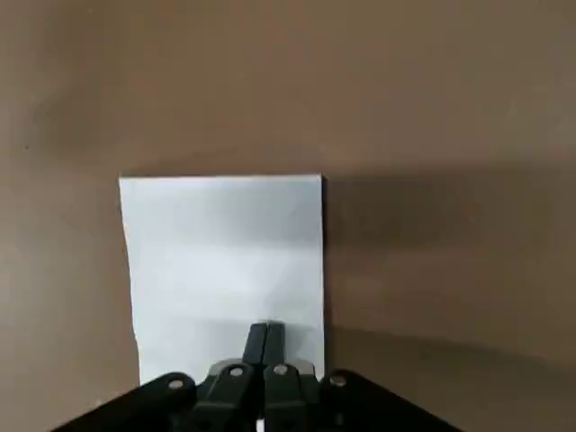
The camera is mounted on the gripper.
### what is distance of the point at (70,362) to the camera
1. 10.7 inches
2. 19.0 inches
1. 10.7 inches

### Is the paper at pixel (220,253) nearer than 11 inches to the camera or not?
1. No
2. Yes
2. Yes

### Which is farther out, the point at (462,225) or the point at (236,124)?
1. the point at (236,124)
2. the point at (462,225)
1. the point at (236,124)

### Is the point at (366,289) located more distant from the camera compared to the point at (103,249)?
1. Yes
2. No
2. No

